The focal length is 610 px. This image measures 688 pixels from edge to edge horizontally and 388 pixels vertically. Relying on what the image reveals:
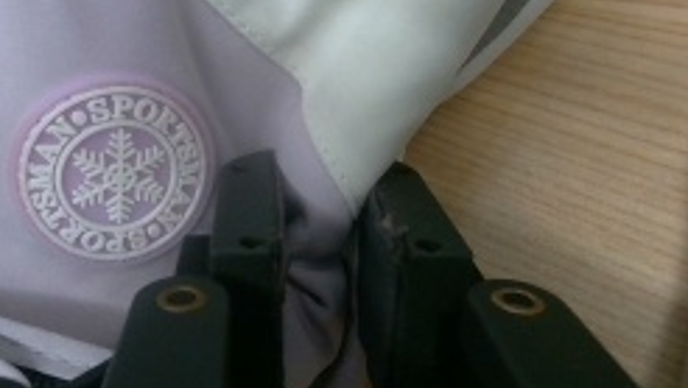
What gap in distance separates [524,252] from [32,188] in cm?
8.8

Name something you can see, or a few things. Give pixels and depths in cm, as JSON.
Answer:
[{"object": "snowflake badge", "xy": [113, 177], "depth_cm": 8.4}]

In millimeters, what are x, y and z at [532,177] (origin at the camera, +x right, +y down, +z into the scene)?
(36, -3, 126)

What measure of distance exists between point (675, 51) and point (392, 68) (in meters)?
0.07

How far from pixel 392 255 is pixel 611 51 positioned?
0.262 ft

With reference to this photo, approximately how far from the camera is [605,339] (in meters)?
0.11

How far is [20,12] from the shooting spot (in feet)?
0.25

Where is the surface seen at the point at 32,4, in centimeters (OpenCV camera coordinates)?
(-4.2, -2.6, 7.6)

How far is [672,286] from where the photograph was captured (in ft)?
0.38

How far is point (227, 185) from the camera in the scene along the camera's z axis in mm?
87

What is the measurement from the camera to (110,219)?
3.36 inches

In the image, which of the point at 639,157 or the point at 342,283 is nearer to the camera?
the point at 342,283

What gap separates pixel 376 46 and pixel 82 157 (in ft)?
0.15

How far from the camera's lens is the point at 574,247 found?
120mm

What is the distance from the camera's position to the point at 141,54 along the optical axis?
8.1 centimetres

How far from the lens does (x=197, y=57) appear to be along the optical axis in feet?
0.29

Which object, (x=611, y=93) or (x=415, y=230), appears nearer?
(x=415, y=230)

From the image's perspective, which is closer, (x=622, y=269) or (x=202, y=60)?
(x=202, y=60)
